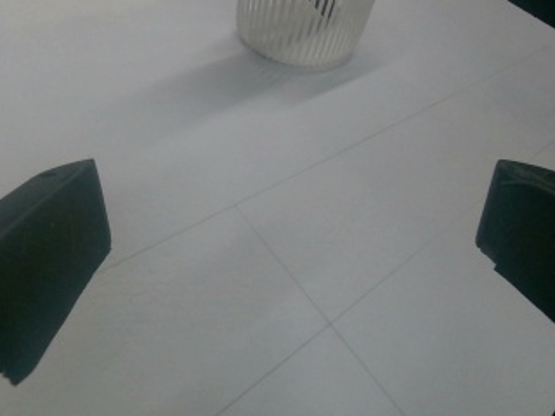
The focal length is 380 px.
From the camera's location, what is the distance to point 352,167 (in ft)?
0.935

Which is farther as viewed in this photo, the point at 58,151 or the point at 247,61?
the point at 247,61

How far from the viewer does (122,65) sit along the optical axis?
29.7 cm

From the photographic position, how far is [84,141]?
0.245 metres

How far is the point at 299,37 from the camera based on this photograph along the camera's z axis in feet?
1.026

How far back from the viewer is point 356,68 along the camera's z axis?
1.191ft

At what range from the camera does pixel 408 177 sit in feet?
0.954

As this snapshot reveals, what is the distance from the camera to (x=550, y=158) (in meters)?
0.346

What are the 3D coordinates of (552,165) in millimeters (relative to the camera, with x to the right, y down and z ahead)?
(245, -38, 339)

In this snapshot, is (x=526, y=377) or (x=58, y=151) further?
(x=58, y=151)

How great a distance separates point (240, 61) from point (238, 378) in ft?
0.853

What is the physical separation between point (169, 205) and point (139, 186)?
23 millimetres

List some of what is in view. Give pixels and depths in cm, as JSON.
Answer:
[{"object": "white basket", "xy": [304, 32], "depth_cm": 30.9}]

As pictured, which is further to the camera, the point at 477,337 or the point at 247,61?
the point at 247,61

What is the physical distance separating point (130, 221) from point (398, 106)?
251 mm

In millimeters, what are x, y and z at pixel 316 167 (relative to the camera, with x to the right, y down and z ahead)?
(28, -30, 277)

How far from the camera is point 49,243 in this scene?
6.7 cm

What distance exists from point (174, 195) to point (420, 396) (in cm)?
18.0
